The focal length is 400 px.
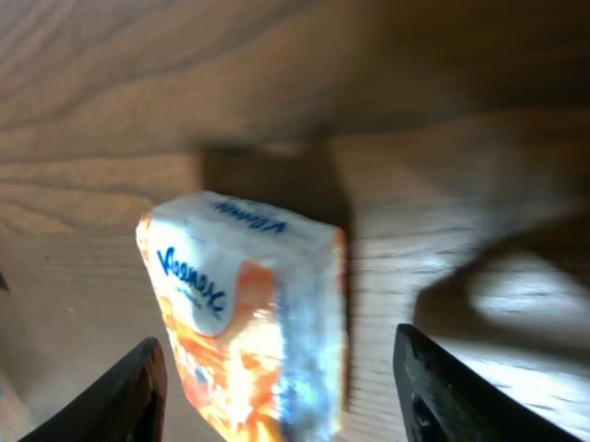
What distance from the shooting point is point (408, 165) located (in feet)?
0.283

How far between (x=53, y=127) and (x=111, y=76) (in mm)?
56

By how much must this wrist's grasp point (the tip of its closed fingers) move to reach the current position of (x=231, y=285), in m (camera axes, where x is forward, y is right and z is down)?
(-0.004, -0.008, -0.020)

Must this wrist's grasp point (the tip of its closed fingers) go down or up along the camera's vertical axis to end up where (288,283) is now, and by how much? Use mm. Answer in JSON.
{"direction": "up", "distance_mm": 21}

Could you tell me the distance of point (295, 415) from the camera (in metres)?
0.100

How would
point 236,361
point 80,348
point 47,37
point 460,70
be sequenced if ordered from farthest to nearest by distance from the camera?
point 80,348
point 47,37
point 236,361
point 460,70

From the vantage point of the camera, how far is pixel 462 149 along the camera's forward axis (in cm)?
7.9

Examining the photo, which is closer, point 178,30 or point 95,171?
point 178,30

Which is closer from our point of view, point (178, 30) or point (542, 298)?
point (542, 298)

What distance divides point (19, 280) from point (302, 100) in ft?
0.950

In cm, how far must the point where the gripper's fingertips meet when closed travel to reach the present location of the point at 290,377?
0.6

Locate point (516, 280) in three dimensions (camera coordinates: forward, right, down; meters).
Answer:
(0.083, 0.045, 0.012)

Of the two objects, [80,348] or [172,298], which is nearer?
[172,298]

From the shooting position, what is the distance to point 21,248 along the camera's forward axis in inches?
9.91

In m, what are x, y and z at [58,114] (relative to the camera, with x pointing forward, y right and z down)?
(0.158, -0.098, -0.044)

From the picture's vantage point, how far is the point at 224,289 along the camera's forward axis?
9.2 cm

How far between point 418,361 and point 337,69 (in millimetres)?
63

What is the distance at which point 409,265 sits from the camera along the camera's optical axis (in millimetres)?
96

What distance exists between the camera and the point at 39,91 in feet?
0.525

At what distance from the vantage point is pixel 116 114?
0.136 meters

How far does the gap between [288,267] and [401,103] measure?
0.041 metres

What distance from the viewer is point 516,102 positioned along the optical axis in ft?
0.234

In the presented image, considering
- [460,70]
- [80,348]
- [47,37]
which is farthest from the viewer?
[80,348]

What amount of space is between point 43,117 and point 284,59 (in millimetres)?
131

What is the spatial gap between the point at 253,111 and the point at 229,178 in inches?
0.92

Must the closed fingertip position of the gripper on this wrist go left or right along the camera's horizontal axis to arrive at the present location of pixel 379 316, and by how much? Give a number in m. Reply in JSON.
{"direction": "right", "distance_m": 0.029}

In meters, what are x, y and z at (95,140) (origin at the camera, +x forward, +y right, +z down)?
(0.150, -0.078, -0.031)
